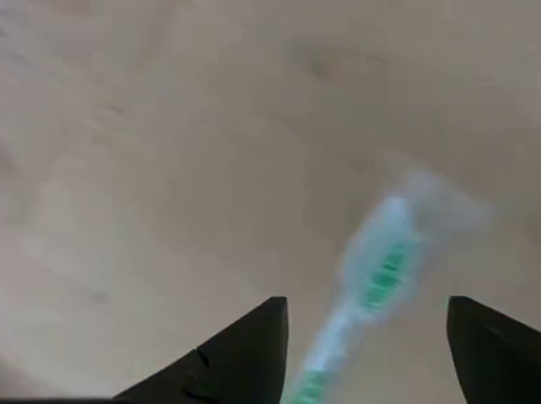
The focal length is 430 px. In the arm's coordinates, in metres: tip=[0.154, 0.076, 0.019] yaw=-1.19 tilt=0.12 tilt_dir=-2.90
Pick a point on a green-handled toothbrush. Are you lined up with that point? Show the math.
Green-handled toothbrush: at (372, 285)
Spot straight below the gripper: (360, 255)
Gap right in the picture: about 0.004 m
Gap up in the picture: about -0.011 m
Picture right, in the arm's axes = (cos(yaw), sin(yaw)) = (cos(-1.19), sin(-1.19)) = (0.372, -0.928)
Picture up, in the arm's axes = (-sin(yaw), cos(yaw)) = (0.928, 0.372)
Move = gap right * picture right + gap up * picture up = 0.004 * (0.372, -0.928) + (-0.011) * (0.928, 0.372) = (-0.009, -0.008) m
Goal = tip + move = (0.154, 0.076) + (-0.009, -0.008) = (0.145, 0.068) m
Distance to move = sqrt((-0.009)^2 + (-0.008)^2) = 0.012 m
Lined up (within 0.02 m)? 0.012 < 0.02, so yes
